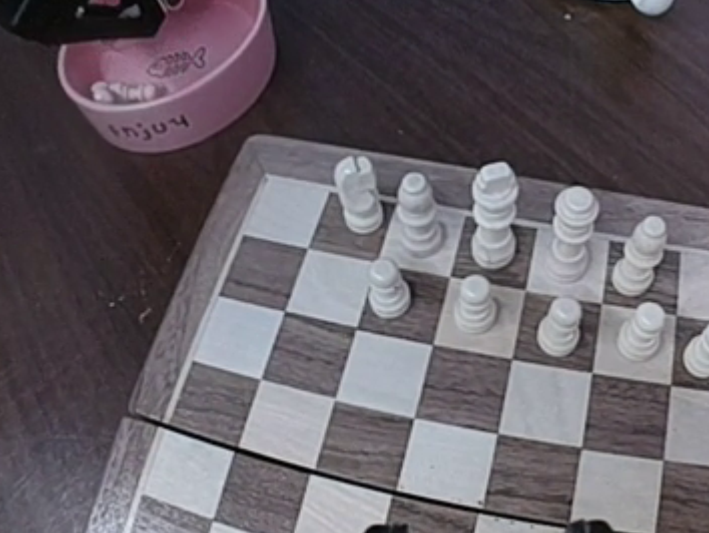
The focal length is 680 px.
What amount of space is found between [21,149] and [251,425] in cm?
24.4

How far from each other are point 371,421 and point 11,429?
17.9 cm

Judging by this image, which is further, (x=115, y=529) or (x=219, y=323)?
(x=219, y=323)

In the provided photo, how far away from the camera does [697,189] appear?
0.979ft

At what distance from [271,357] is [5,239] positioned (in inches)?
7.47

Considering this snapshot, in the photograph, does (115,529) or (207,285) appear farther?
(207,285)

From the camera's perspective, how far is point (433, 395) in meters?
0.249

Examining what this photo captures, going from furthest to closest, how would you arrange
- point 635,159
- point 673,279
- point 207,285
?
point 635,159
point 207,285
point 673,279

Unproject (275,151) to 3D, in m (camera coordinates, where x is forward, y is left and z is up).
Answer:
(0.317, 0.038, 0.053)

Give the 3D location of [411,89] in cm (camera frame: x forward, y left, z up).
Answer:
(35.5, -3.0, 9.5)

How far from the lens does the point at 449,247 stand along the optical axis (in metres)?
0.278

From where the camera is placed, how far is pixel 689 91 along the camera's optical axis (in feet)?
1.074

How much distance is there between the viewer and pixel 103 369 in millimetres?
304

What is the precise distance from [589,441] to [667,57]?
9.15 inches

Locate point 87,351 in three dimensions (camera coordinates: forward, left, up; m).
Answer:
(0.309, 0.128, -0.042)

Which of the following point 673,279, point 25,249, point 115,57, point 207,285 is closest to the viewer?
point 673,279

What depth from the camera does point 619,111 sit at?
32.7cm

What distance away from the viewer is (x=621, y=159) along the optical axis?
31.4cm

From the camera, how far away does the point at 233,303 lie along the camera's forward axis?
28.1 centimetres

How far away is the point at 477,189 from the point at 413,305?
0.057 meters

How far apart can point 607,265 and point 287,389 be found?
13.6 cm

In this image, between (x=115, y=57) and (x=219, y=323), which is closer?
(x=219, y=323)

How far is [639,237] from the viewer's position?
224mm
